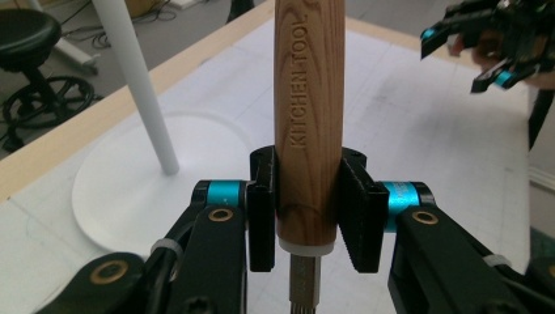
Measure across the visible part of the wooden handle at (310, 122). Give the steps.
Actual span: about 2.1 cm
Edge pixels: (275, 122), (342, 122)
Apparent span = 342 - 275 = 67 px
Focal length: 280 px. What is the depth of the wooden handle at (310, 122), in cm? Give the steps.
Distance from the camera = focal length * actual span / apparent span = 280 * 2.1 / 67 = 8.8 cm
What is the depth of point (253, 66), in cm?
50.2
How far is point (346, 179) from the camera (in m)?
0.09
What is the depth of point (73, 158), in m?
0.33
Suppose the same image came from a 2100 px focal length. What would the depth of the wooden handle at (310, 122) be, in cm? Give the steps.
Distance from the camera = focal length * actual span / apparent span = 2100 * 2.1 / 67 = 65.8 cm
